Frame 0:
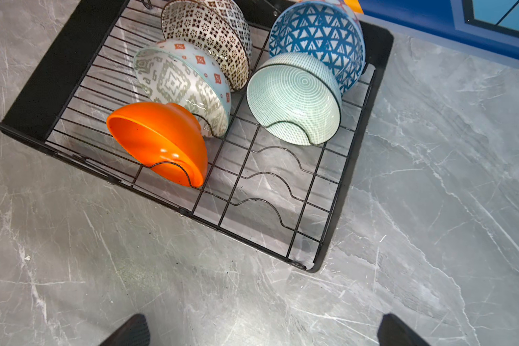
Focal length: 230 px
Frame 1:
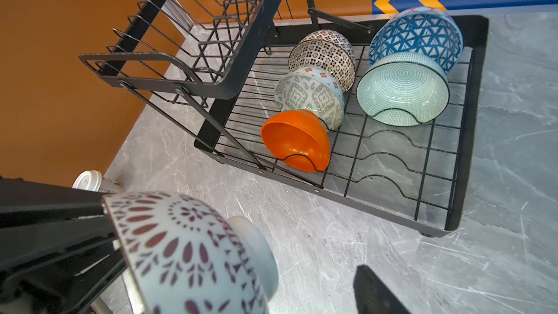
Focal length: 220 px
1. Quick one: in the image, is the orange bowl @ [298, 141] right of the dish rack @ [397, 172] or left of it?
left
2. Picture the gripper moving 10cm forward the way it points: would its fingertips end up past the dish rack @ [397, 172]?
no
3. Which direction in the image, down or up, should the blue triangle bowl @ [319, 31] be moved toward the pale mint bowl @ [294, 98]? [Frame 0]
down
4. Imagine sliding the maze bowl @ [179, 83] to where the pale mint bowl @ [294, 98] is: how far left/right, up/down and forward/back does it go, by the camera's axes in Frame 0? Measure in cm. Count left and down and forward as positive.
(-15.1, 2.9, -2.7)
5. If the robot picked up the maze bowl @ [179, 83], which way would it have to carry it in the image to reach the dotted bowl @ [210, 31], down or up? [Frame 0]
up
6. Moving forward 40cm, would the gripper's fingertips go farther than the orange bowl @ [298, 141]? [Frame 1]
yes
